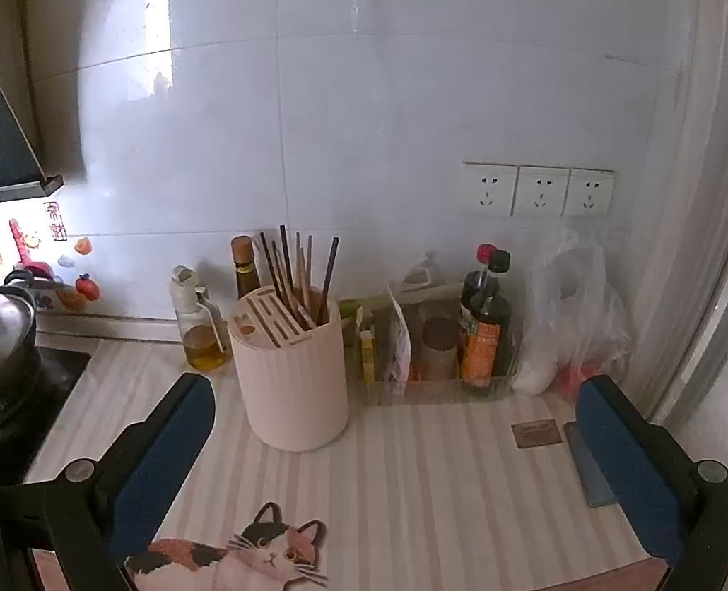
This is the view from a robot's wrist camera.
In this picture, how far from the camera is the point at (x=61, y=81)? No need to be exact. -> The depth is 50 centimetres.
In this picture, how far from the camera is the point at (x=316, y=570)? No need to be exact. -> The depth is 45 centimetres.
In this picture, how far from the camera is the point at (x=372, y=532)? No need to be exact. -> The depth is 49 centimetres.
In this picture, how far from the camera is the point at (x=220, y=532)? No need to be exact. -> The depth is 48 centimetres.
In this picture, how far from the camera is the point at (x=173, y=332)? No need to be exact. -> The depth is 77 centimetres.
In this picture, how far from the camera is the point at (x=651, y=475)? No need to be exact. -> The depth is 7 centimetres.
